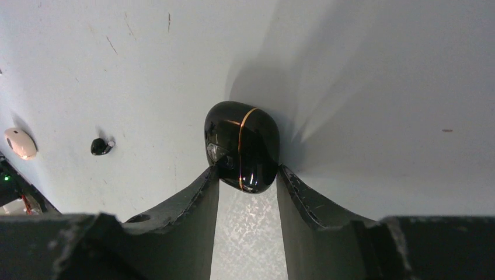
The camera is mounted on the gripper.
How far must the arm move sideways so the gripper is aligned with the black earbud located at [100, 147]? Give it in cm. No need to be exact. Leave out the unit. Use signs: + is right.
-15
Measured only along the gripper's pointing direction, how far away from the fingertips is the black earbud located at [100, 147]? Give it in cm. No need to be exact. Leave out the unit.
7
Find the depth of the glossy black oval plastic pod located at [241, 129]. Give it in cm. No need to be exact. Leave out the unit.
13
